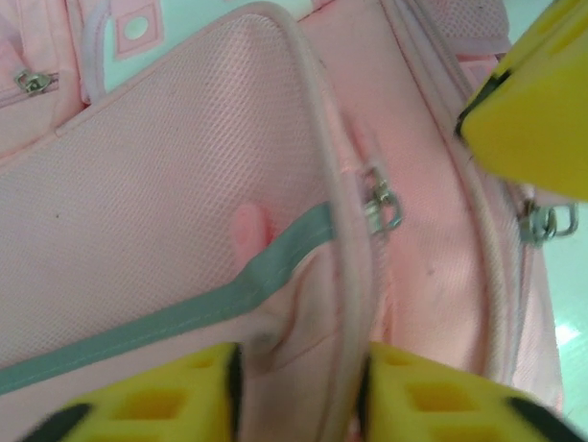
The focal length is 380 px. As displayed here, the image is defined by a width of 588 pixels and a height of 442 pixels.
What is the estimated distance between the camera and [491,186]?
0.11 meters

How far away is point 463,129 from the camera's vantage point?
91mm

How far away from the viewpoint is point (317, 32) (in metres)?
0.15

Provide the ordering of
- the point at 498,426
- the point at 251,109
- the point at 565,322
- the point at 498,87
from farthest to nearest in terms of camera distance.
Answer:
the point at 565,322 → the point at 251,109 → the point at 498,87 → the point at 498,426

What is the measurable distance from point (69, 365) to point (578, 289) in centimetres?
27.8

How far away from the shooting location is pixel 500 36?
0.440 ft

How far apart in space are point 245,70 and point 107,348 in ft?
0.33

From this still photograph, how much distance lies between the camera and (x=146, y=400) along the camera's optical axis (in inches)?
2.77

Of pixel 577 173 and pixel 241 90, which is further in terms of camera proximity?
pixel 241 90

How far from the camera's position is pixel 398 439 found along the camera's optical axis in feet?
0.20

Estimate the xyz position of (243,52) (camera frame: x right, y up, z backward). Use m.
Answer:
(-0.017, 0.057, -0.127)

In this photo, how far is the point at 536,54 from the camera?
7.7 cm

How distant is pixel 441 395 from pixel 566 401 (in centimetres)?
22.5

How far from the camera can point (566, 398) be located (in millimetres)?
231

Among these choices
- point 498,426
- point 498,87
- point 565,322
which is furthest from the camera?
point 565,322

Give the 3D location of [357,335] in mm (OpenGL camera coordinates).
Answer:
(16, -28, -94)

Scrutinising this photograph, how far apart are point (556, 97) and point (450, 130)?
0.182 ft

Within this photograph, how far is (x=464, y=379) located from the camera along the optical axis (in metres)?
0.07

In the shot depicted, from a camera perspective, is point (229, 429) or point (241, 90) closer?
point (229, 429)

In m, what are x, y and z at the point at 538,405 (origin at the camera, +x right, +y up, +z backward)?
(0.040, -0.030, -0.061)

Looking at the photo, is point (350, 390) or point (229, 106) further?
point (229, 106)

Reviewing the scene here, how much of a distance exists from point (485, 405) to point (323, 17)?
14.3 centimetres

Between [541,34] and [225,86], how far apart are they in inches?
3.52
